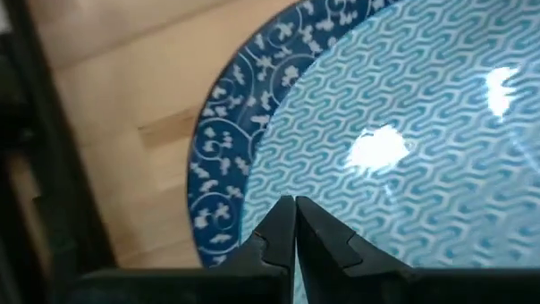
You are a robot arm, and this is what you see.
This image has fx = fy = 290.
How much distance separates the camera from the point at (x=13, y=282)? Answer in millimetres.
179 mm
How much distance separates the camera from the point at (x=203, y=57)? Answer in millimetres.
183 mm
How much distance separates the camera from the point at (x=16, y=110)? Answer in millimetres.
164 mm
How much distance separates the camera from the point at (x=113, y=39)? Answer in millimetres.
189 mm
